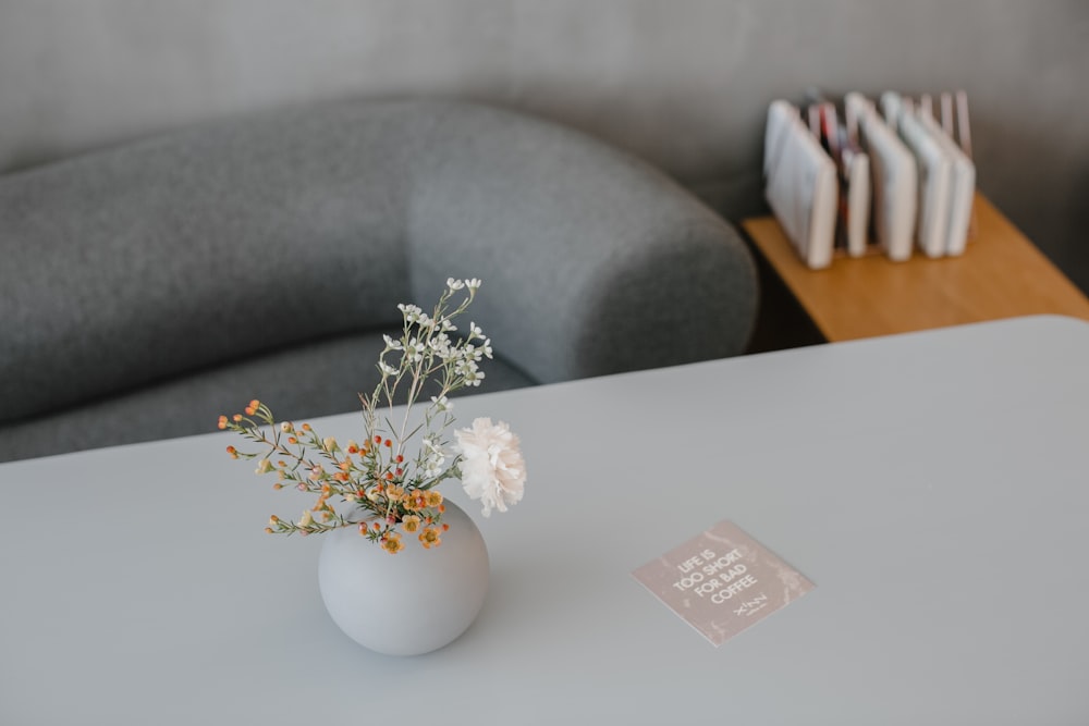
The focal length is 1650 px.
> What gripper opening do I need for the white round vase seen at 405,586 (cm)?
roughly 10.8 cm
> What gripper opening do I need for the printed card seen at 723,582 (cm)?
roughly 8.8 cm
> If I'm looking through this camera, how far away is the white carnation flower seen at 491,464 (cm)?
Maybe 104.0 cm.
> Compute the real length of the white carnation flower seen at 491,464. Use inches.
Approximately 2.4 in.
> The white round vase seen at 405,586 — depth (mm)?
It's roughly 1078 mm from the lens.
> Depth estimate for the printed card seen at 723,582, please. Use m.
That's 1.168 m.
